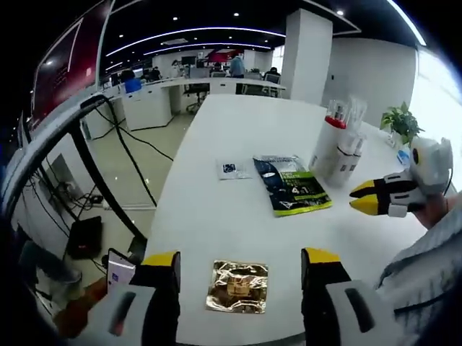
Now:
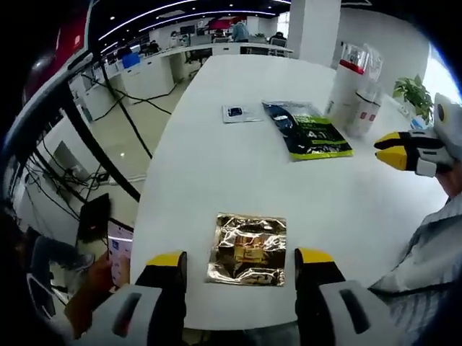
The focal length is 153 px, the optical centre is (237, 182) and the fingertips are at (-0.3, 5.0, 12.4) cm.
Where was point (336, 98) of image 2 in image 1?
[319, 153]
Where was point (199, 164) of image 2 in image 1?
[198, 218]
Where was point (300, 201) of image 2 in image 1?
[280, 250]
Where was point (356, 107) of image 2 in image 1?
[336, 161]
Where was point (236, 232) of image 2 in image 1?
[229, 274]
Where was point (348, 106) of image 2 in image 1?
[330, 160]
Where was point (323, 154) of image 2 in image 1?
[304, 208]
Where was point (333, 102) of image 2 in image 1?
[317, 157]
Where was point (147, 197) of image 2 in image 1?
[156, 241]
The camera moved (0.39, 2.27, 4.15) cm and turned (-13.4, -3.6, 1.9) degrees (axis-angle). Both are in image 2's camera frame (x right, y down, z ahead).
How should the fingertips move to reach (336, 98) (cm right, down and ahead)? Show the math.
In image 1: (319, 153)
Lens distortion: too large to triangulate
Depth: about 19.2 cm
Right of the camera: about 17.0 cm
Down from the camera: about -14.4 cm
Offset = (right, down, depth) - fingertips = (17.0, -14.4, 19.2) - (-0.3, 5.0, 12.4) = (17.3, -19.4, 6.8) cm
Between the fingers? no
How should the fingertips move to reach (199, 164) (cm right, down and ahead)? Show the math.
In image 1: (198, 218)
Lens distortion: too large to triangulate
Depth: about 16.6 cm
Right of the camera: about -4.3 cm
Down from the camera: about -2.0 cm
Offset = (right, down, depth) - fingertips = (-4.3, -2.0, 16.6) - (-0.3, 5.0, 12.4) = (-4.0, -7.0, 4.2) cm
Between the fingers? no
